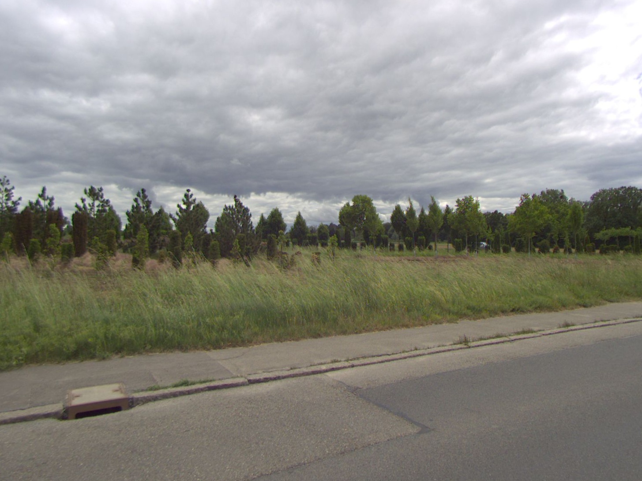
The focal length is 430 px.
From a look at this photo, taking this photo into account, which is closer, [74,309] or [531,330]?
[74,309]

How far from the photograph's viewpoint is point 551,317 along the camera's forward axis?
8639 millimetres

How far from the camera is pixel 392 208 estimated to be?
184 feet

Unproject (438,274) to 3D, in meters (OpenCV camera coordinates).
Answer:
(2.86, 0.78, 10.61)

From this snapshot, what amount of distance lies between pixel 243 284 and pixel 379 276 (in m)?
2.90

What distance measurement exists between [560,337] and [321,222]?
163 ft

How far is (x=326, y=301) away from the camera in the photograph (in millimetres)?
7974

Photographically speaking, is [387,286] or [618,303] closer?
[387,286]

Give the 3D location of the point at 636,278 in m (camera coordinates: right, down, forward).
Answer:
(10.14, 1.18, 14.14)

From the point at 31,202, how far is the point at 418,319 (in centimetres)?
2716

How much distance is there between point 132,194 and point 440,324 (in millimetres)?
24348

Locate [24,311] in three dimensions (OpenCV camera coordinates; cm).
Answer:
(-402, 93, 582)

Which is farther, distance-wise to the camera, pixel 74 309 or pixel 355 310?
pixel 355 310

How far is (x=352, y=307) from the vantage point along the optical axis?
26.4 feet

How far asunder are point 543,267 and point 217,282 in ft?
36.7

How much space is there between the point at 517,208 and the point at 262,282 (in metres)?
35.4

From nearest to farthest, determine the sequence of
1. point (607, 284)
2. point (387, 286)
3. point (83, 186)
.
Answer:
point (387, 286), point (607, 284), point (83, 186)

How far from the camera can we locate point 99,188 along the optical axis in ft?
90.2

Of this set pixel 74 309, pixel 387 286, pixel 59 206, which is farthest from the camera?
pixel 59 206

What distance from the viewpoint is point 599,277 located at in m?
14.5

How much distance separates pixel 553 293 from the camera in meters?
10.7

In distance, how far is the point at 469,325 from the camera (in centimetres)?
774

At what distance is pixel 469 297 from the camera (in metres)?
9.34
